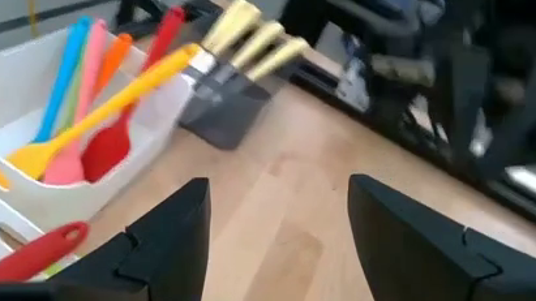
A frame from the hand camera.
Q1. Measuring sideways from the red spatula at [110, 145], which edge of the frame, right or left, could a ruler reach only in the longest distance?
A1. right

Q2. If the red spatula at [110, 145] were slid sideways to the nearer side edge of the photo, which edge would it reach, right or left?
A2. left

